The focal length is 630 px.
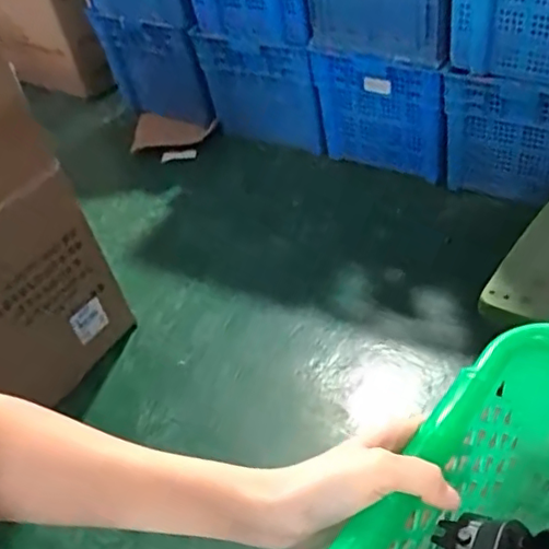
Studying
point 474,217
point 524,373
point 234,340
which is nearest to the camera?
point 524,373

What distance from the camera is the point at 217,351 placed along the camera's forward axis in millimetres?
1405

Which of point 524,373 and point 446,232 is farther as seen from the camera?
point 446,232

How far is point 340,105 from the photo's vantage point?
1.833 meters

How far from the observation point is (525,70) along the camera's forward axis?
146.6cm

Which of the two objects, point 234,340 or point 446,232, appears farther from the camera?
point 446,232

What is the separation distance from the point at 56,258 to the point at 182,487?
1067mm

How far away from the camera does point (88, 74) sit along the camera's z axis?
2.404m

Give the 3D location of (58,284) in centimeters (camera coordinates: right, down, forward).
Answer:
(-40.4, 3.9, 132.7)

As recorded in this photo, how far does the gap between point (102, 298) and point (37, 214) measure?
19.9 centimetres

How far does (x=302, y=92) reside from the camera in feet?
6.223

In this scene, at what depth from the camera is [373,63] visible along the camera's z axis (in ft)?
5.543

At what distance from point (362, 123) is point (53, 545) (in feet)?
4.295

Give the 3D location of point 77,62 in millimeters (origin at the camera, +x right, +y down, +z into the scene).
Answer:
(-616, -651, 2417)

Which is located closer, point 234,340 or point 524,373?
point 524,373

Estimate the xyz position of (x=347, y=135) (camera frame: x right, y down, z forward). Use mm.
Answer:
(223, -372, 1892)

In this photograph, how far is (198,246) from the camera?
1747 mm

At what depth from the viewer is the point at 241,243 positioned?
1.746 metres

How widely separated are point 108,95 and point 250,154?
1.960 ft

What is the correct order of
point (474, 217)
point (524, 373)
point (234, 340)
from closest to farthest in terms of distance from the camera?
point (524, 373), point (234, 340), point (474, 217)

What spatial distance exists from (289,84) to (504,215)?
27.42 inches

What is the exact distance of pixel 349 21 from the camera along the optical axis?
1675 millimetres

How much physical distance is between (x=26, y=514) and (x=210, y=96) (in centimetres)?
182.2
